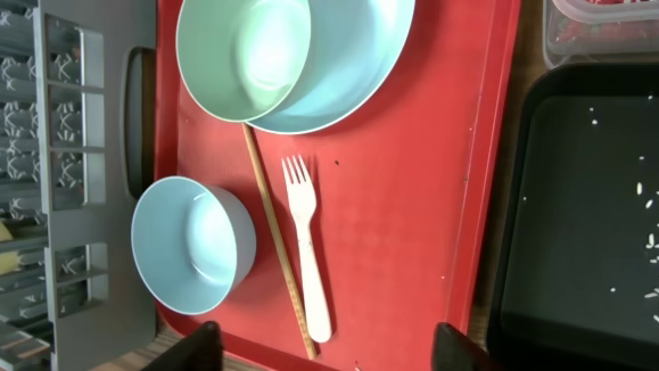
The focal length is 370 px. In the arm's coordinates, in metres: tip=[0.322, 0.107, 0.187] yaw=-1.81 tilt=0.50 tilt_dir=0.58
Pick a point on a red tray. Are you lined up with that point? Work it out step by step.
Red tray: at (402, 166)
Where the gripper would land: (426, 228)
Offset right in the image ≈ -0.018 m
Offset up in the image ≈ 0.045 m
Image right, in the arm's axes = (cos(yaw), sin(yaw)) = (cos(-1.81), sin(-1.81)) = (-0.237, -0.972)
Image up, in the arm's axes = (-sin(yaw), cos(yaw)) = (0.972, -0.237)
Move = offset right * image right + offset up * image up = -0.018 * (-0.237, -0.972) + 0.045 * (0.972, -0.237) = (0.048, 0.007) m
Goal = tip + move = (0.322, 0.107) + (0.048, 0.007) = (0.370, 0.114) m
Distance to move = sqrt(0.048^2 + 0.007^2) = 0.049 m
Lined up (within 0.02 m)? 0.049 >= 0.02, so no
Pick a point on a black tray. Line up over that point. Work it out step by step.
Black tray: at (576, 337)
Where the gripper would land: (426, 228)
Offset right in the image ≈ 0.100 m
Offset up in the image ≈ -0.066 m
Image right, in the arm's axes = (cos(yaw), sin(yaw)) = (cos(-1.81), sin(-1.81)) = (-0.237, -0.972)
Image up, in the arm's axes = (-sin(yaw), cos(yaw)) = (0.972, -0.237)
Move = offset right * image right + offset up * image up = 0.100 * (-0.237, -0.972) + (-0.066) * (0.972, -0.237) = (-0.088, -0.082) m
Goal = tip + move = (0.322, 0.107) + (-0.088, -0.082) = (0.234, 0.025) m
Distance to move = sqrt((-0.088)^2 + (-0.082)^2) = 0.120 m
Lined up before moving (within 0.02 m)? 0.120 >= 0.02, so no
